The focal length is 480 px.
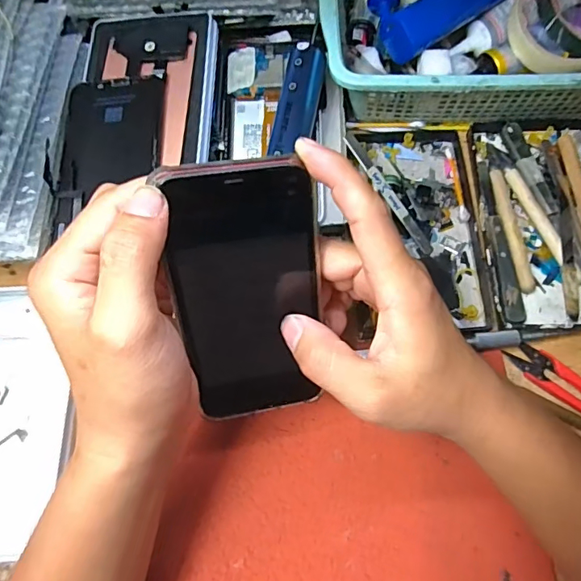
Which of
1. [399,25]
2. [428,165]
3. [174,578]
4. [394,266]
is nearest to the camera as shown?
[394,266]

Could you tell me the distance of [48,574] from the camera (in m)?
0.232

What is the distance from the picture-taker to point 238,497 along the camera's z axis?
323mm

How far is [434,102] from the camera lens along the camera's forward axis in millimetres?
378

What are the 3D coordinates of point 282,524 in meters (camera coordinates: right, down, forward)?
(-0.004, 0.150, 0.315)

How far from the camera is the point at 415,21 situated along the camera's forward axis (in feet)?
1.148

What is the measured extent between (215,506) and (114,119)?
281 mm

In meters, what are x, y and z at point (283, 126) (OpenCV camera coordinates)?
(-0.004, -0.120, 0.351)

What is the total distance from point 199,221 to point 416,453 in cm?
21.1

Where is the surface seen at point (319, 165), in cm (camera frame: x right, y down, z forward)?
(1.3, -5.7, 21.8)

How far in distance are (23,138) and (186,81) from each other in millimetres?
120

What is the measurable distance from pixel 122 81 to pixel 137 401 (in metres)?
0.272

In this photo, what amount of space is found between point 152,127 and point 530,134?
0.306 meters

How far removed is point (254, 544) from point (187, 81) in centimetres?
33.1

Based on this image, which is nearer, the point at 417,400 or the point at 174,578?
the point at 417,400

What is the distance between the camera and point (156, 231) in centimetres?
20.6

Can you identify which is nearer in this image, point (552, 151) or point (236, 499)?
point (236, 499)

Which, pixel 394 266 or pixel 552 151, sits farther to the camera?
pixel 552 151

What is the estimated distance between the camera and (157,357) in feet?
0.670

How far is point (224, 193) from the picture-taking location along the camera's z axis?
0.224 meters

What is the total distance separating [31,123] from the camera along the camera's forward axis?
343 mm

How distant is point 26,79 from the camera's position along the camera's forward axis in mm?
337

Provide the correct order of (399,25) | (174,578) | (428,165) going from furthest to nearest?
(428,165)
(399,25)
(174,578)
